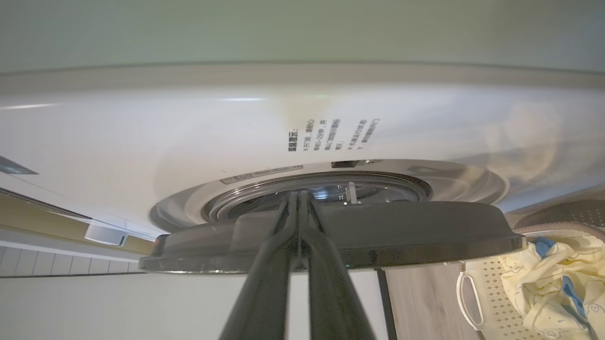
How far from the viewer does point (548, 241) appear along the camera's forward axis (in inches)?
13.62

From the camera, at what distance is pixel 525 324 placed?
34.9cm

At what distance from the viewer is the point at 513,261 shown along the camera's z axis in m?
0.375
